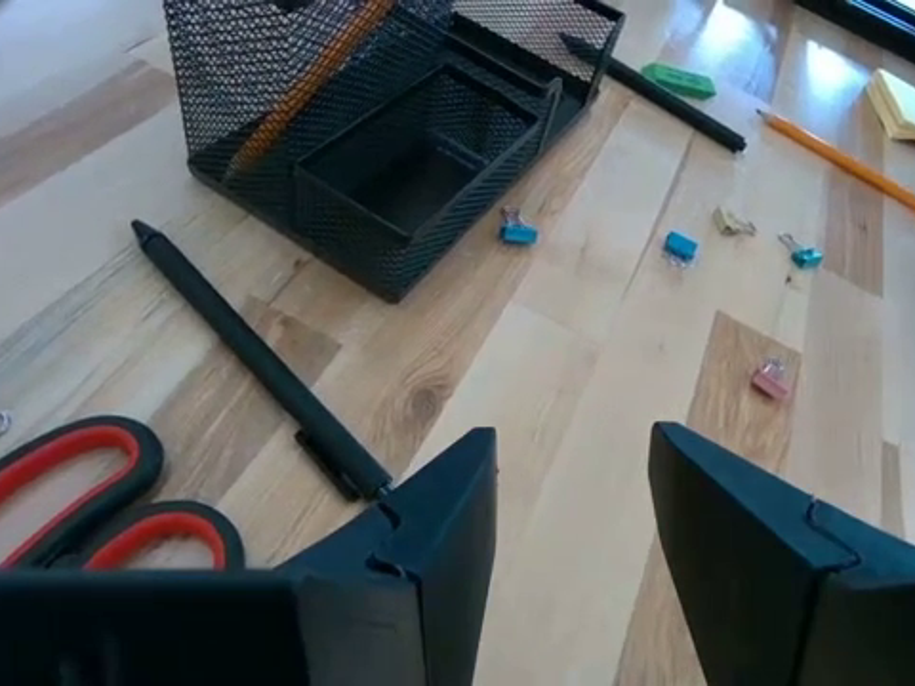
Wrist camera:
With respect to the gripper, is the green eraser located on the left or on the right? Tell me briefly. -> Right, I think.
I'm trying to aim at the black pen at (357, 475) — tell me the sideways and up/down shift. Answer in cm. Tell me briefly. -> Slide 6.2 centimetres left and 4.9 centimetres down.
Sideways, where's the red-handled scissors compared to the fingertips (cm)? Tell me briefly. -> From here, 12.4 centimetres left.
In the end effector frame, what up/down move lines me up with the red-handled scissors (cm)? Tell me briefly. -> 4.8 centimetres down in the tool frame.
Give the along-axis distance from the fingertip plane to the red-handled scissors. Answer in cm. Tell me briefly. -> About 4.3 centimetres, forward only.
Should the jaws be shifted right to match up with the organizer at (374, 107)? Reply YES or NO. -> NO
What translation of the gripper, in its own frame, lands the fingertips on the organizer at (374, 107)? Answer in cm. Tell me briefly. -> It's 7.2 centimetres left, 6.2 centimetres up and 18.0 centimetres forward.
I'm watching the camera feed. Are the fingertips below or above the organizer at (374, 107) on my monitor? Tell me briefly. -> The fingertips appear below the organizer at (374, 107) in the frame.
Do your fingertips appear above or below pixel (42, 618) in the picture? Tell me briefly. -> In the picture, the fingertips are above pixel (42, 618).
